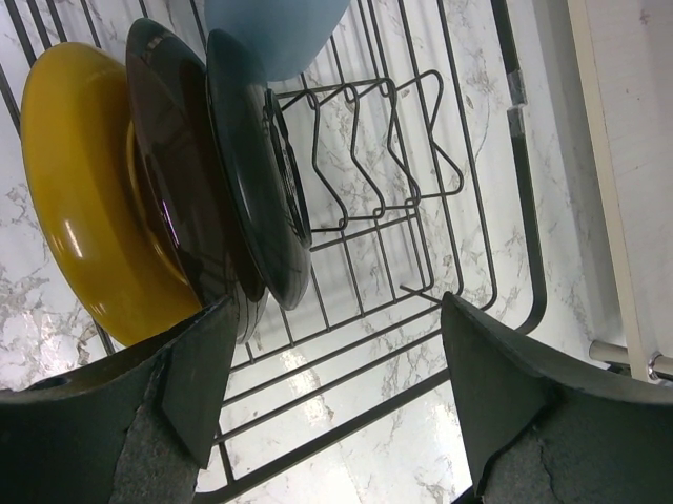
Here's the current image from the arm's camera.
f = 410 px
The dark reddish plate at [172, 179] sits 14.2 centimetres from the camera.
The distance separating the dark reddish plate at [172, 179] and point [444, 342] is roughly 11.0 centimetres.
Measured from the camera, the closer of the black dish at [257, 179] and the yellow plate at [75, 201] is the yellow plate.
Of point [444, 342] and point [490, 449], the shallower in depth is point [490, 449].
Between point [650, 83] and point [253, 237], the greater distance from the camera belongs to point [650, 83].
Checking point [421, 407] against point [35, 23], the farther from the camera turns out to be point [421, 407].
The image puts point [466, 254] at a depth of 39.4 centimetres.
